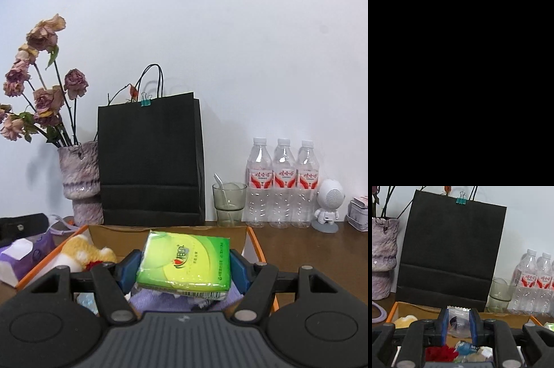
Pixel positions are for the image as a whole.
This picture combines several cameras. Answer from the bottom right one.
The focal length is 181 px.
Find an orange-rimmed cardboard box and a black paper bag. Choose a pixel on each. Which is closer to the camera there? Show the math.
Orange-rimmed cardboard box: at (393, 311), depth ≈ 32.2 cm
Black paper bag: at (451, 248), depth ≈ 47.0 cm
Comparison: 32.2 < 47.0
Answer: orange-rimmed cardboard box
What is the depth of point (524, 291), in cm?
57.1
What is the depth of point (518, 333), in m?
0.09
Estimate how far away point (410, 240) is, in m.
0.46
